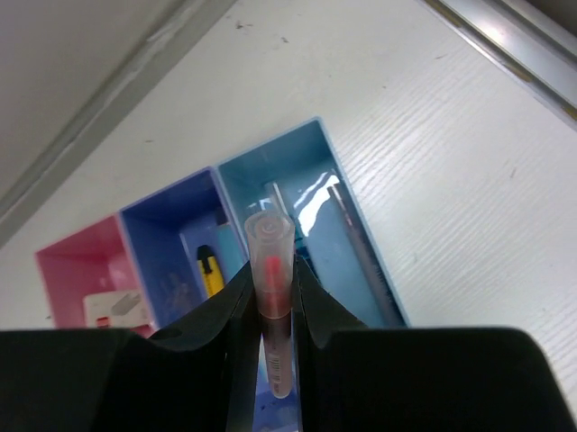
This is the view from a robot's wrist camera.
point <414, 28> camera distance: 279 mm
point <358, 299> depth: 263 mm
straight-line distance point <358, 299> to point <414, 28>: 217 mm
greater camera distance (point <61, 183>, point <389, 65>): point <61, 183>
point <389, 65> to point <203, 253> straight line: 211 mm
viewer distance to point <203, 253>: 285 mm
